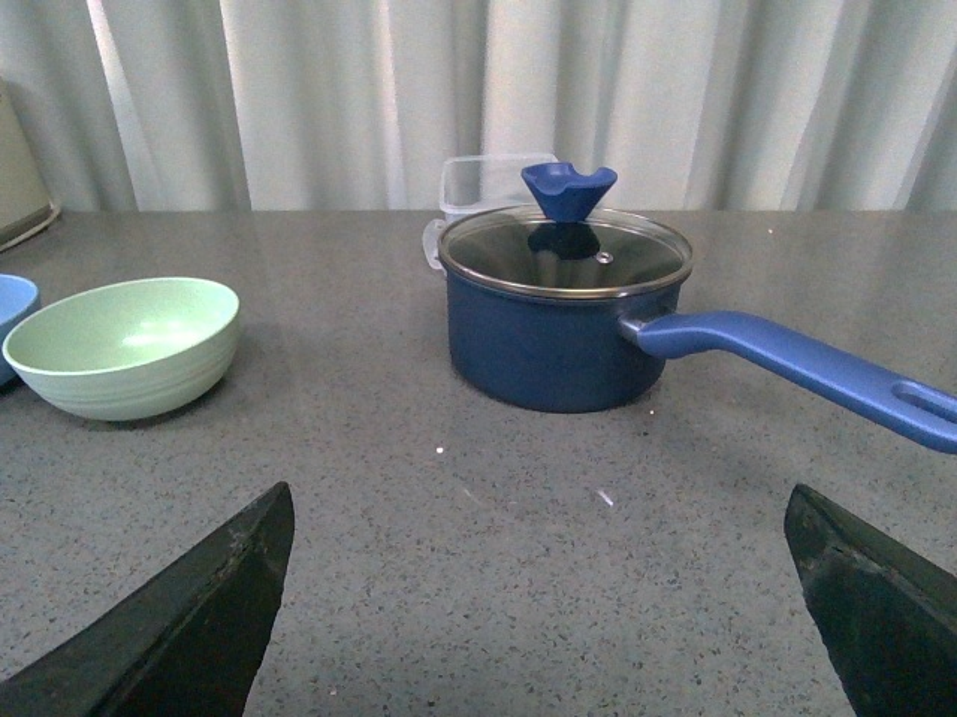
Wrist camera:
Which side of the fingers is the navy pot at 561,338 on, and how far over (cm)? Answer: 3.9 centimeters right
How far does the arm still need to advance before the fingertips are even with the navy pot at 561,338 (cm)? Answer: 23.6 centimeters
